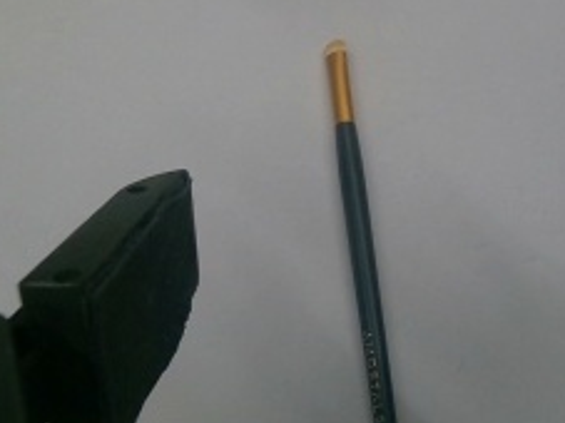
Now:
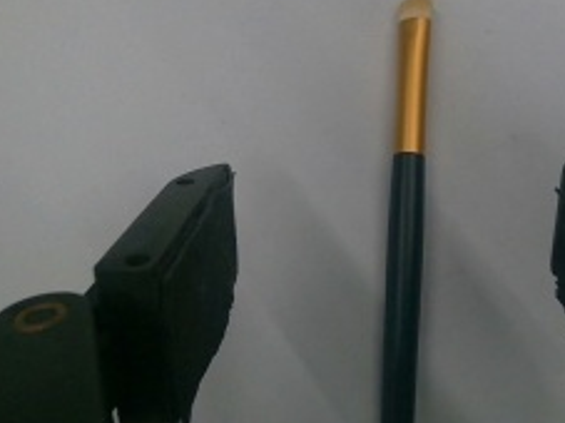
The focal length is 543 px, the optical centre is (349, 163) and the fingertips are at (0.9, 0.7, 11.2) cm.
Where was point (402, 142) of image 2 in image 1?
[339, 114]
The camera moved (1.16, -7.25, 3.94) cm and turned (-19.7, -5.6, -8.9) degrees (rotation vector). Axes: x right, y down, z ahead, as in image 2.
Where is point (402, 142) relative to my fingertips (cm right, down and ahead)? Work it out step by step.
Same point in image 1: (339, 114)
Lens distortion: small
Corrected for the turn = (339, 114) rotated by (19.7, 5.6, 8.9) degrees = (418, -85)
Disparity in y = -85 - 142 = -227 px
Pixels from centre = -85 - 163 = -248 px
Depth = (focal length * move down - pixels from centre * move ahead) / disparity = (543 * (-7.25) - (-248) * 3.94) / (-227) = (-3936.75 - (-977.12)) / (-227) = -2959.63 / (-227) = 13.0 cm
Right of the camera = (x - centre x) * depth / focal length = (402 - 349) * 13.0 / 543 = 1.3 cm
Down from the camera = (y - centre y) * depth / focal length = (142 - 163) * 13.0 / 543 = -0.5 cm
From the fingertips = (right, down, depth) - fingertips = (1.3, -0.5, 13.0) - (0.9, 0.7, 11.2) = (0.4, -1.2, 1.8) cm
Would closing now pinch that exact spot? no
